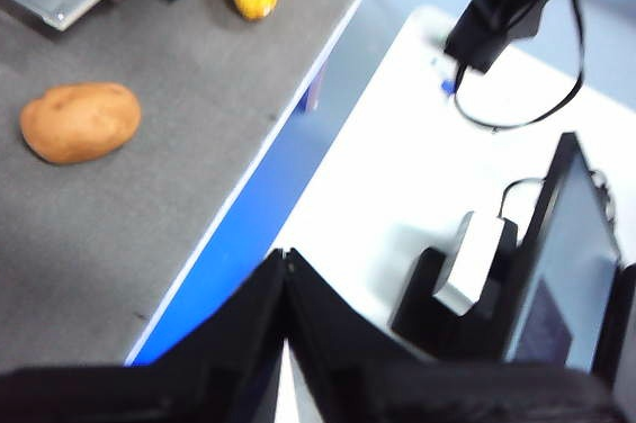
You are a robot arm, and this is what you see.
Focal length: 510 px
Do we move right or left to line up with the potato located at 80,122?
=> left
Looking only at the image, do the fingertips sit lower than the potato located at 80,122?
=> yes
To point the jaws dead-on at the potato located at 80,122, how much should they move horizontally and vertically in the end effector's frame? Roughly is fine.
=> 17 centimetres to the left, 5 centimetres down
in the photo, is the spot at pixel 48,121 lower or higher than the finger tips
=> higher
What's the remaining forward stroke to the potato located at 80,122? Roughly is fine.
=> 30 centimetres
